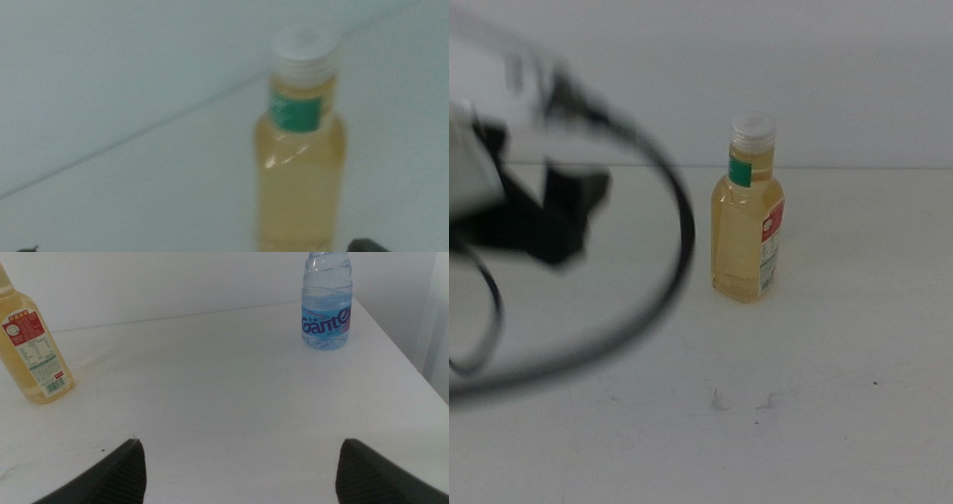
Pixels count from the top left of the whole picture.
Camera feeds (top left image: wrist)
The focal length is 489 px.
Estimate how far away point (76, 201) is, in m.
0.495
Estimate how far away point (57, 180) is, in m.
0.521
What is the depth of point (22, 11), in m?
0.416
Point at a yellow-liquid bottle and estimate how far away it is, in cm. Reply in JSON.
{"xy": [299, 160], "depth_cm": 32.6}
